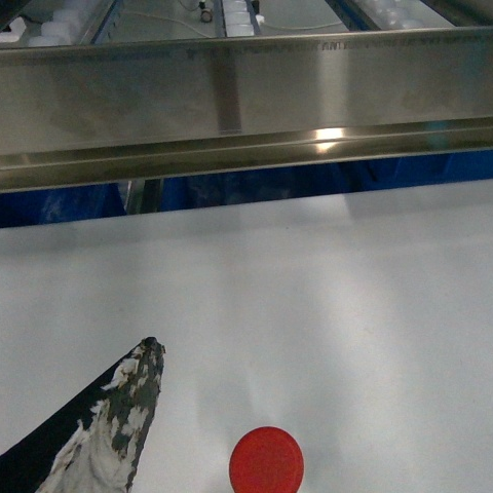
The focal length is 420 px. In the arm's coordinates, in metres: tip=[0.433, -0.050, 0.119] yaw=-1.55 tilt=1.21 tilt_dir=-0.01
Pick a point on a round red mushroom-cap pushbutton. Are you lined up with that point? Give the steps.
Round red mushroom-cap pushbutton: pixel (267, 457)
Going straight down, the gripper lands at: (309, 471)
Error right in the picture ≈ -0.020 m
Error up in the picture ≈ 0.006 m
Picture right, in the arm's axes = (cos(yaw), sin(yaw)) = (cos(-1.55), sin(-1.55)) = (0.021, -1.000)
Picture up, in the arm's axes = (-sin(yaw), cos(yaw)) = (1.000, 0.021)
Move = error right · picture right + error up · picture up = -0.020 · (0.021, -1.000) + 0.006 · (1.000, 0.021) = (0.006, 0.020) m
Goal = tip + move = (0.433, -0.050) + (0.006, 0.020) = (0.439, -0.030) m
Length of the move = √(0.006² + 0.020²) = 0.021 m
Lined up (within 0.02 m)? 0.021 ≥ 0.02, so no
